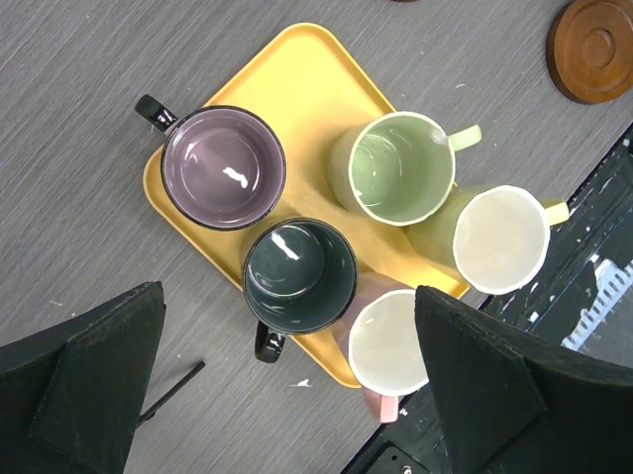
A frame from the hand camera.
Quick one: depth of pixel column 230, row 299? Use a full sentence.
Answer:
In camera coordinates, pixel column 230, row 299 has a depth of 407 millimeters.
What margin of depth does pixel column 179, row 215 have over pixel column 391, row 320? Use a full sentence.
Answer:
Subtracting the depth of pixel column 391, row 320 from that of pixel column 179, row 215 gives 57 millimeters.
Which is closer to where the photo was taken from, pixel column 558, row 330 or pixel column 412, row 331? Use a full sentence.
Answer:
Comparing how far pixel column 558, row 330 and pixel column 412, row 331 are from the camera, the nearer is pixel column 412, row 331.
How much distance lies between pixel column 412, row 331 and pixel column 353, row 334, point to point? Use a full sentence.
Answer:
The distance separating pixel column 412, row 331 and pixel column 353, row 334 is roughly 50 millimeters.
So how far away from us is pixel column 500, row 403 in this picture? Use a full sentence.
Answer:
The camera is separated from pixel column 500, row 403 by 89 millimeters.
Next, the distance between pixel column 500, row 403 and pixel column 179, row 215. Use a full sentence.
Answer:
In the real scene, pixel column 500, row 403 and pixel column 179, row 215 are separated by 340 millimeters, point to point.
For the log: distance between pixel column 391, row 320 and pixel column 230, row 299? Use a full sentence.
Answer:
The actual distance between pixel column 391, row 320 and pixel column 230, row 299 is close to 161 millimeters.
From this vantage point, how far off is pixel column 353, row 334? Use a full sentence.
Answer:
From the viewpoint of this photo, pixel column 353, row 334 is 316 millimeters away.
